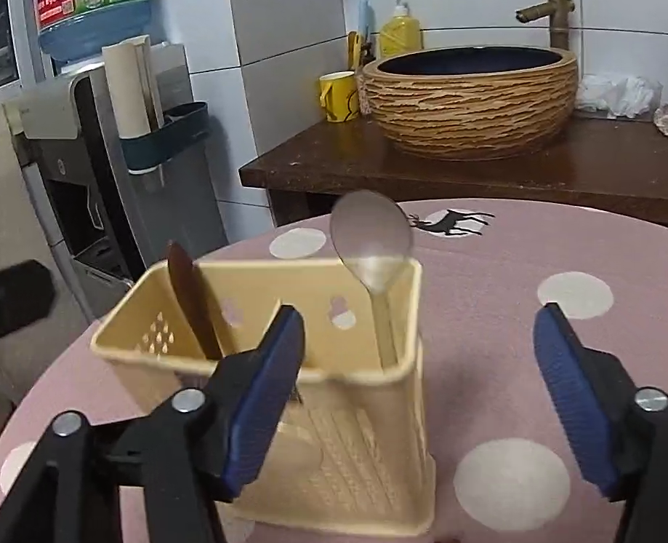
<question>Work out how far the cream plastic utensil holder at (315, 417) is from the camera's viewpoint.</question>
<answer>16.1 cm</answer>
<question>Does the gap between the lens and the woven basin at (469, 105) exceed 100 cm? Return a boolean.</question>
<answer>false</answer>
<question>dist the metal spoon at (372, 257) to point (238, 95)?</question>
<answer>73.1 cm</answer>
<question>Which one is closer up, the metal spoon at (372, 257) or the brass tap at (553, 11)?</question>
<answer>the metal spoon</answer>
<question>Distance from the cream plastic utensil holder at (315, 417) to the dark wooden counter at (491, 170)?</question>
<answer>54.4 cm</answer>
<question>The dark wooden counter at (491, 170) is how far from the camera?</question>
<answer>61.0 cm</answer>
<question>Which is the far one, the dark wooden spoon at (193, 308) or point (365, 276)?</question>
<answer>the dark wooden spoon at (193, 308)</answer>
